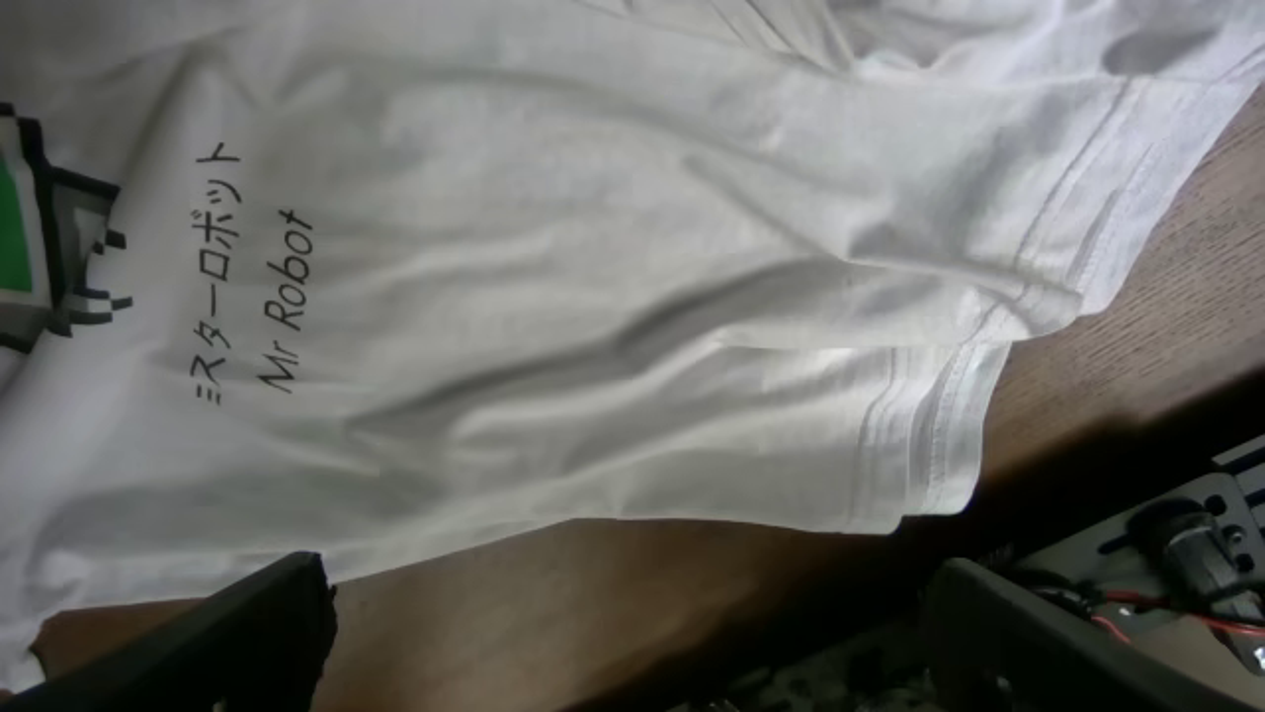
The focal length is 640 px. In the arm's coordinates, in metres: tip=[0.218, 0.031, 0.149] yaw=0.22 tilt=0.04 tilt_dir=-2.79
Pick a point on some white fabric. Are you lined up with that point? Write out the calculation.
White fabric: at (704, 224)
Where the gripper would land: (646, 266)
Offset right in the picture ≈ 0.021 m
Offset up in the picture ≈ 0.017 m
Picture right, in the arm's axes = (cos(yaw), sin(yaw)) = (cos(0.22), sin(0.22)) = (0.976, 0.218)
Picture up, in the arm's axes = (-sin(yaw), cos(yaw)) = (-0.218, 0.976)
Move = offset right × picture right + offset up × picture up = 0.021 × (0.976, 0.218) + 0.017 × (-0.218, 0.976) = (0.017, 0.021) m
Goal = tip + move = (0.218, 0.031) + (0.017, 0.021) = (0.235, 0.052) m
Distance to move = √(0.017² + 0.021²) = 0.027 m
Lined up (within 0.02 m)? 0.027 ≥ 0.02, so no
